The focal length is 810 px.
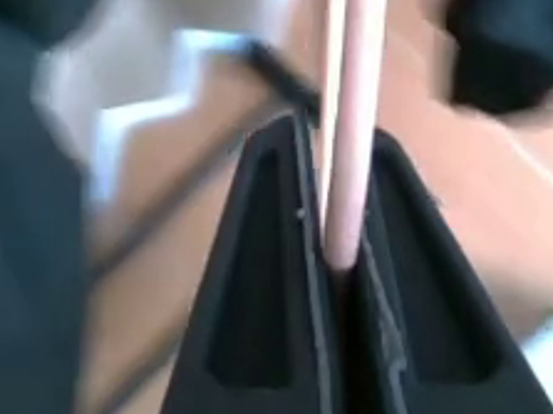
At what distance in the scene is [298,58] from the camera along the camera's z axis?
4.318ft

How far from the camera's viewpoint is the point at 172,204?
1.266 m

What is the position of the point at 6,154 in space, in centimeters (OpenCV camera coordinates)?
(-14.0, -2.7, 40.9)

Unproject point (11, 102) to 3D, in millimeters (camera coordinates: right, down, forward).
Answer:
(-139, -54, 413)

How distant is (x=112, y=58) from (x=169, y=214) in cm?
26.4

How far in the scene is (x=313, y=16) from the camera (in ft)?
4.393

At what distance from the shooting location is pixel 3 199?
410 millimetres

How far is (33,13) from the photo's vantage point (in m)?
0.406

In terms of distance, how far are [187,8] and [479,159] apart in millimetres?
506

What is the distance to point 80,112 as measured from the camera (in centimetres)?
118.9

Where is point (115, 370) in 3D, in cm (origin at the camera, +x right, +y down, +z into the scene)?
(-24.1, 24.1, 119.5)

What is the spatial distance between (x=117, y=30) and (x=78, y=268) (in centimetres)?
65.8

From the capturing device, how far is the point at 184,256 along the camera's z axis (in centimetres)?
123.9

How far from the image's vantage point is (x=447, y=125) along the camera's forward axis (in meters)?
1.280

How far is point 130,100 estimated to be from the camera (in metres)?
1.241
